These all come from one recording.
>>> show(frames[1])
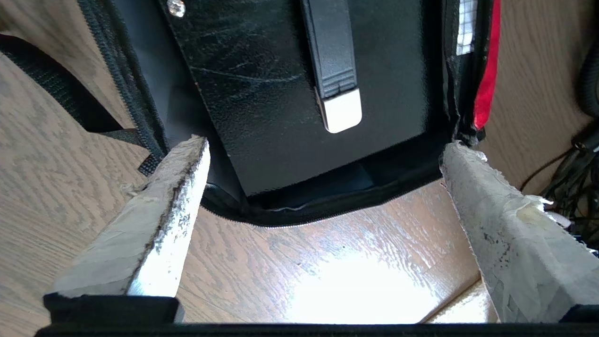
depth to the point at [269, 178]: 21.5 centimetres.
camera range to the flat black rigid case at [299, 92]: 19.3 centimetres.
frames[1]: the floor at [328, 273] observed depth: 47.4 centimetres.
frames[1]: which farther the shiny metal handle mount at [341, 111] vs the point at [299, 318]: The point at [299, 318].
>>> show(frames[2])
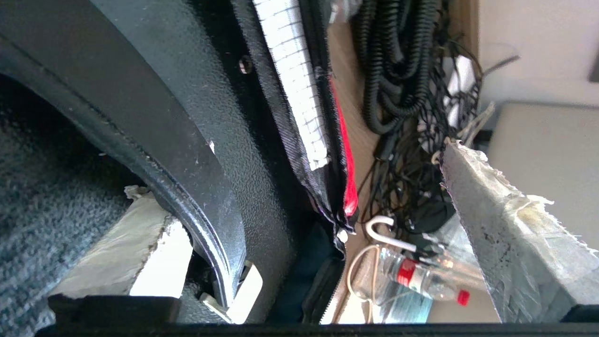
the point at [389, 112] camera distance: 51.5 centimetres.
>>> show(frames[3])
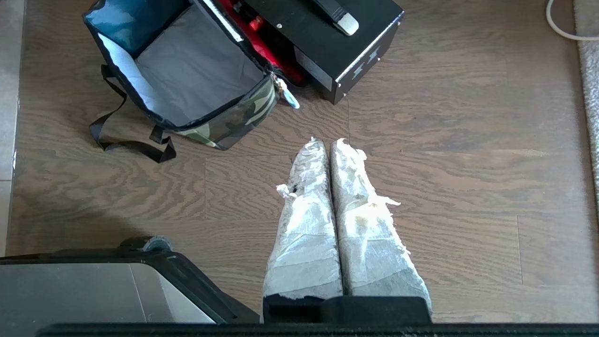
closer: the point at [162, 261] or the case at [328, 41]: The point at [162, 261].
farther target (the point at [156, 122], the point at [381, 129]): The point at [381, 129].
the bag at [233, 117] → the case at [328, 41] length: 19.5 centimetres.
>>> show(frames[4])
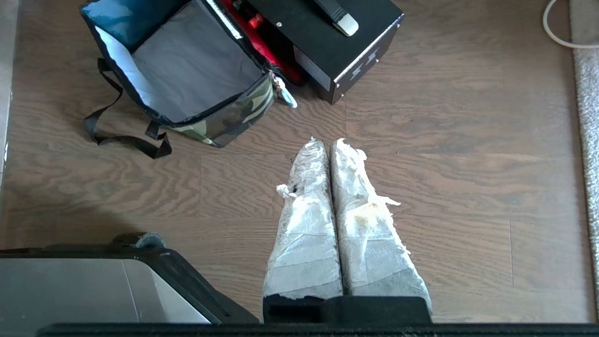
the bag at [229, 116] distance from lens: 49.6 centimetres.
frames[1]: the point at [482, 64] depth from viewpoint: 20.3 centimetres.
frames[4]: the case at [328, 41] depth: 48.8 centimetres.
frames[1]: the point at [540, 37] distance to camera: 39.3 centimetres.
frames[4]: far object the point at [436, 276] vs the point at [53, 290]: The point at [436, 276].
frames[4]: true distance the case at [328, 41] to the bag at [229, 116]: 20.0 centimetres.
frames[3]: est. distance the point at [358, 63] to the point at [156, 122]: 33.8 centimetres.
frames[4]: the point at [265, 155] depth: 61.9 centimetres.
